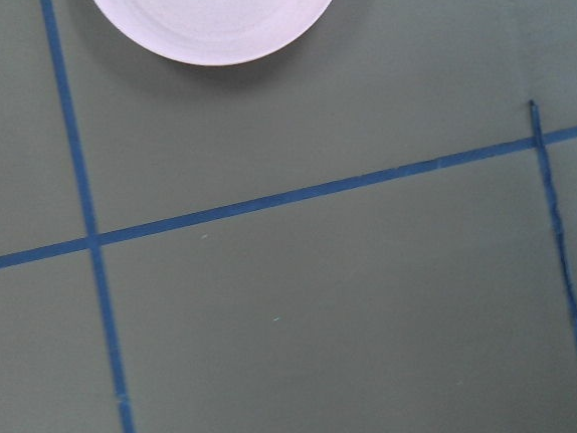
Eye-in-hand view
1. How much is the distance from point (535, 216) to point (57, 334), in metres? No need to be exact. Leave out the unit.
0.41
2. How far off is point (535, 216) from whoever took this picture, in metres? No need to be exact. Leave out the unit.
0.41
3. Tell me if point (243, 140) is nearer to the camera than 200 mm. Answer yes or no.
no
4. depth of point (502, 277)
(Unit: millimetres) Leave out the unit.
406
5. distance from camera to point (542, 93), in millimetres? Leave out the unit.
419
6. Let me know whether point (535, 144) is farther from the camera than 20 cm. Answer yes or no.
yes
